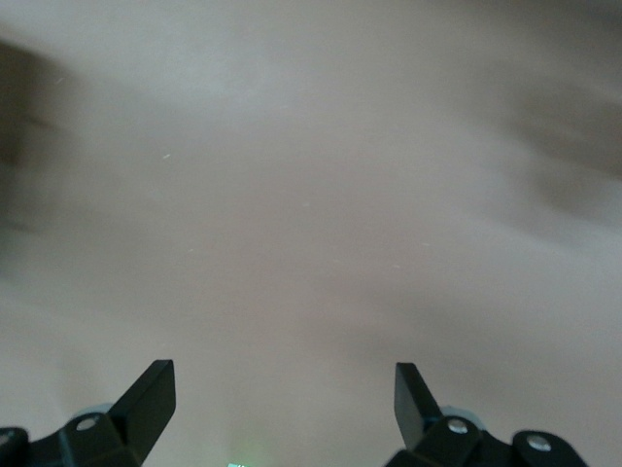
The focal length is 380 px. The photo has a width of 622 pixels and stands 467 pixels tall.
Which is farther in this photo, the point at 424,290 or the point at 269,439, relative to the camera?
the point at 269,439

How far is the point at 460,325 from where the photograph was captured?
0.59 meters

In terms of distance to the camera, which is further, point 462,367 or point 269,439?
point 269,439

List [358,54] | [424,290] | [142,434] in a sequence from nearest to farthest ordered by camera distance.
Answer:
[142,434]
[358,54]
[424,290]

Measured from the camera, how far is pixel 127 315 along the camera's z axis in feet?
2.01

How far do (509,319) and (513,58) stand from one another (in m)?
0.38

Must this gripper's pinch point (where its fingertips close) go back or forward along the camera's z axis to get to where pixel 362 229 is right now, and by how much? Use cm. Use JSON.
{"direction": "forward", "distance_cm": 40.4}

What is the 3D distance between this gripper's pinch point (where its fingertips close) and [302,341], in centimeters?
45.8

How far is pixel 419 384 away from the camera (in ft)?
0.42

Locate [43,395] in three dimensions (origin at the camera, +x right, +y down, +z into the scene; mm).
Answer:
(-472, 280, 650)

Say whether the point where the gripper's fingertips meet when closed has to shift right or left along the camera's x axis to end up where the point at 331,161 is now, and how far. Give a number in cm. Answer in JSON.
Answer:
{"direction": "right", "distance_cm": 3.8}

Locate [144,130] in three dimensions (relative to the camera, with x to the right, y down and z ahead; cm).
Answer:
(-25.1, -15.4, 55.4)

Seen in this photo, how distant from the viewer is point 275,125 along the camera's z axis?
0.54 metres

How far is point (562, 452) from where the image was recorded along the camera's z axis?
0.09 m

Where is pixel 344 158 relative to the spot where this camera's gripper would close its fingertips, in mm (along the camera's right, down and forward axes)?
(56, -172, 385)

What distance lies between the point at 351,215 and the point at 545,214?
28.6 cm

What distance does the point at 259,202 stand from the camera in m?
0.57

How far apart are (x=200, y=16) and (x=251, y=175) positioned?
23.0 cm

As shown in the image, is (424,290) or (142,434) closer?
(142,434)

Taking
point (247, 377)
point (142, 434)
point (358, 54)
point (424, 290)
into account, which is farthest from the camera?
point (247, 377)

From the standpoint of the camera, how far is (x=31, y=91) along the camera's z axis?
0.55 m

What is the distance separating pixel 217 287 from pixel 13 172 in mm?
360

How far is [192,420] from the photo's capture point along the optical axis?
647mm

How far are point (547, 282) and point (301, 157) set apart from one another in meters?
0.42

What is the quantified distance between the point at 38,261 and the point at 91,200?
5.55 inches

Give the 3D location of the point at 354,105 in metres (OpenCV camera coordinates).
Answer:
(0.058, -0.184, 0.534)

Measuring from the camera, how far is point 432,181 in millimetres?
549
